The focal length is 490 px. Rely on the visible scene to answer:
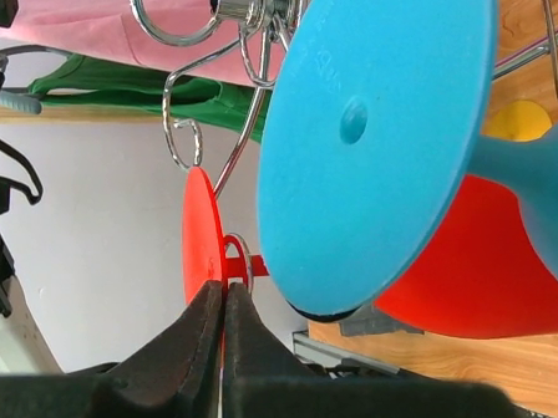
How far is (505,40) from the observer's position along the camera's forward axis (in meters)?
0.48

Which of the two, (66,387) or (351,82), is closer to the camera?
(66,387)

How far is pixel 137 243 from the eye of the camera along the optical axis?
2.905 ft

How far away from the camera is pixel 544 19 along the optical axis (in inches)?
17.37

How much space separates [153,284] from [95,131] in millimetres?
304

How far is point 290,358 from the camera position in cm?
8.6

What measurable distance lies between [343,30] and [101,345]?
0.86 meters

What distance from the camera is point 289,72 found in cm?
11.7

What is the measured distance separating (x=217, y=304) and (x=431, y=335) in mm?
530

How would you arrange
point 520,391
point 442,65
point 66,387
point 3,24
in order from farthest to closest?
point 520,391 → point 3,24 → point 442,65 → point 66,387

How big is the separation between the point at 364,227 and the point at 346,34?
39 millimetres

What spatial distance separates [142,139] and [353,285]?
88.4 centimetres

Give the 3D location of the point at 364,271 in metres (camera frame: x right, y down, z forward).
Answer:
(0.014, 0.011, 0.082)

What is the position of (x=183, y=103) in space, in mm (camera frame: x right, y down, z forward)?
(-103, -113, 522)

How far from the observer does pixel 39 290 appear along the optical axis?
2.657ft

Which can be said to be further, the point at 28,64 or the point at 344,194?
the point at 28,64

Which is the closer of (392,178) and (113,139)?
(392,178)

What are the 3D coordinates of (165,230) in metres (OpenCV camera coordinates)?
(-0.217, 0.042, 0.907)

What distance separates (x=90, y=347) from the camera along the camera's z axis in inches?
32.64

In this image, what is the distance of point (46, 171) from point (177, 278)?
305 mm

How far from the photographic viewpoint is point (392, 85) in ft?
0.27

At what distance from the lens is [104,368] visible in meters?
0.54

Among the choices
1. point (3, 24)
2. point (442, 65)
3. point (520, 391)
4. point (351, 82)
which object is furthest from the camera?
point (520, 391)
